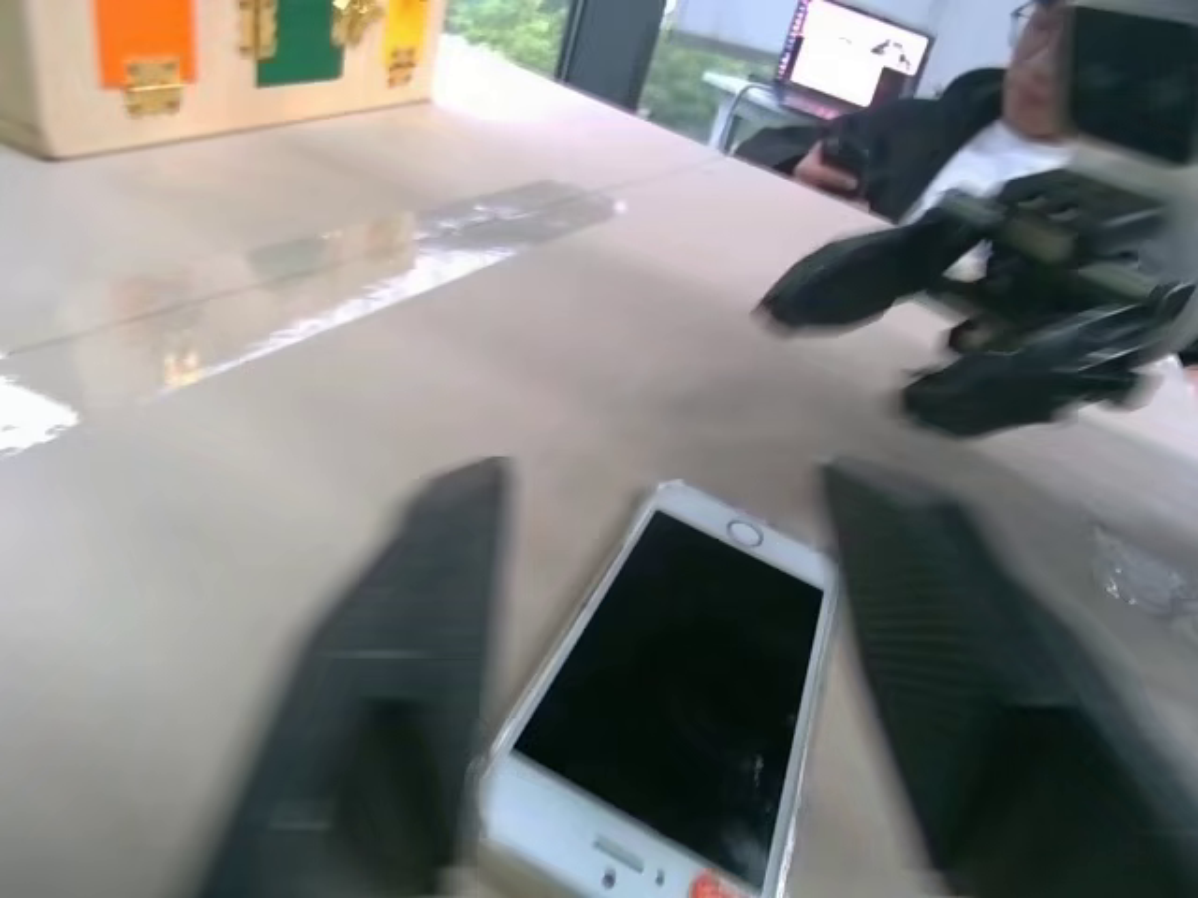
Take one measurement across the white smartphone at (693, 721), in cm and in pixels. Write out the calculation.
Actual span ≈ 5.6 cm
Edge pixels: (554, 652), (800, 775)
Span in the image = √((800 − 554)² + (775 − 652)²) = 275 px
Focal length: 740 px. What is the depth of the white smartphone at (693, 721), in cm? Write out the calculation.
Depth = focal length × actual span / span in the image = 740 × 5.6 / 275 = 15.1 cm
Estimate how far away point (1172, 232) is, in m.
0.199
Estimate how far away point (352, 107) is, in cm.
42.2
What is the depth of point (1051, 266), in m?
0.205
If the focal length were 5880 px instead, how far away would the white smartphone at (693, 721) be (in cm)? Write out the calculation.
Depth = focal length × actual span / span in the image = 5880 × 5.6 / 275 = 119.7 cm
